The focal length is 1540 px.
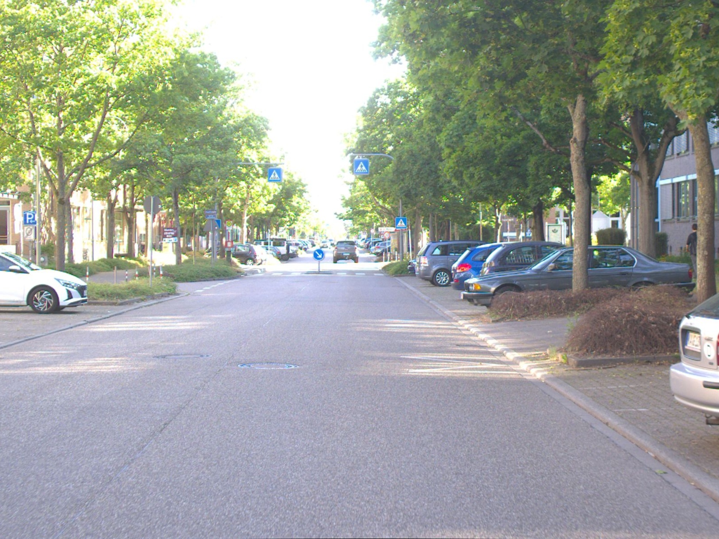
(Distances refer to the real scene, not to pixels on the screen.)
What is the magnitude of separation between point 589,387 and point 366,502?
24.6 feet

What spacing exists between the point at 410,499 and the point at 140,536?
190cm

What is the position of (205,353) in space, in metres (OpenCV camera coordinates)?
(-2.13, 1.15, 21.32)

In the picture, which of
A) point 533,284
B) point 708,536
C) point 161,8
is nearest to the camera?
point 708,536

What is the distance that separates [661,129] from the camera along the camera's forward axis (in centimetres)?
5029

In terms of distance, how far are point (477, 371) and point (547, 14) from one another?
6352 millimetres

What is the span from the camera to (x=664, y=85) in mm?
16378

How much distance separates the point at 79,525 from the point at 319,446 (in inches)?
145

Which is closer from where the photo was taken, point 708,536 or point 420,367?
point 708,536

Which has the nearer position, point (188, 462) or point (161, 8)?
point (188, 462)

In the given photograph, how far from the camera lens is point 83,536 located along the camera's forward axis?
814 cm

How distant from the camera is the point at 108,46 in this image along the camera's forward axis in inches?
1777

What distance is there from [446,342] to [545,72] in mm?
5242

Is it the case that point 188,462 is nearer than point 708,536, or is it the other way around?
point 708,536

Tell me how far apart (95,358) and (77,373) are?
7.27ft

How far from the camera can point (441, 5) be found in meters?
19.3

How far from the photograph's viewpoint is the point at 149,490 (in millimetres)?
9694

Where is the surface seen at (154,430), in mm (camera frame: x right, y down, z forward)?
(-1704, 1330, 12829)

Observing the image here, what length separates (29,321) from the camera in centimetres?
3101

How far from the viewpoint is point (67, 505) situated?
9122mm

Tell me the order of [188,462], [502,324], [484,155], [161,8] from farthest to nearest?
1. [484,155]
2. [161,8]
3. [502,324]
4. [188,462]

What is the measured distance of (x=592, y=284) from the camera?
2996 centimetres

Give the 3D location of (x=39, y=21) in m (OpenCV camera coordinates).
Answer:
(-8.28, -6.38, 39.82)
